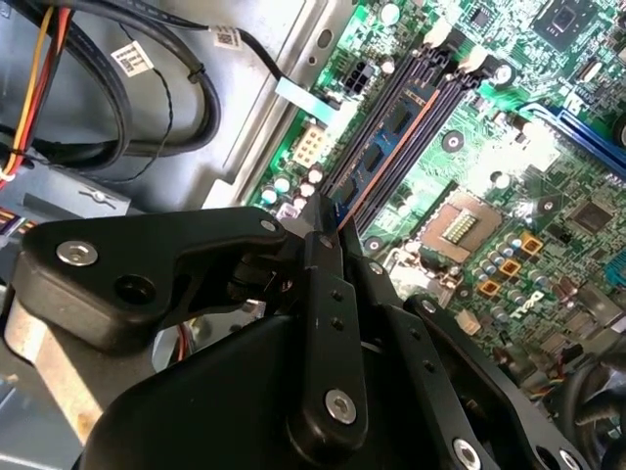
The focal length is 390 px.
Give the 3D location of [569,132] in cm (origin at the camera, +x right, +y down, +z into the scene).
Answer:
(13.3, -5.3, 19.8)

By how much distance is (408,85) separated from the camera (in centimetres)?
18.9

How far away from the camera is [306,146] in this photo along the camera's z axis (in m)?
0.197

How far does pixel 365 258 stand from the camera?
0.422 feet

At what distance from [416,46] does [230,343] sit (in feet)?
0.557

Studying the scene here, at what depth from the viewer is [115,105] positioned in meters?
0.176

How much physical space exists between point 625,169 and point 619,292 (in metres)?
0.092

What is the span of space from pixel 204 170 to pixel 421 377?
0.185 m

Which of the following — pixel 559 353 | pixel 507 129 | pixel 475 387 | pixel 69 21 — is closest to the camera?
pixel 475 387

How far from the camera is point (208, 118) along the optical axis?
208 mm

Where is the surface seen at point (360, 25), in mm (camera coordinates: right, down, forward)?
(23, -98, 180)

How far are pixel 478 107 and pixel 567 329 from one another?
0.587ft

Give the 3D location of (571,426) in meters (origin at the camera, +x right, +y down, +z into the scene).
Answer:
(0.147, 0.109, 0.217)

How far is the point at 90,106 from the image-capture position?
0.670 ft

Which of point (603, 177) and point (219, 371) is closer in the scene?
point (219, 371)

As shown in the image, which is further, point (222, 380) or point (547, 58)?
point (547, 58)

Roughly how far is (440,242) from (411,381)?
0.566 feet

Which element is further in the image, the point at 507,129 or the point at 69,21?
the point at 507,129

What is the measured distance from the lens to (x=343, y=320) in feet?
0.278

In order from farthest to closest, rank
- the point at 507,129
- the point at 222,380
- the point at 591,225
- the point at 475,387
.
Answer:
the point at 591,225
the point at 507,129
the point at 475,387
the point at 222,380

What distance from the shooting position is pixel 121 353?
0.067 metres

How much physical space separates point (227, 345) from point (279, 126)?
159 millimetres

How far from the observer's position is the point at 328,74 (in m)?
0.190
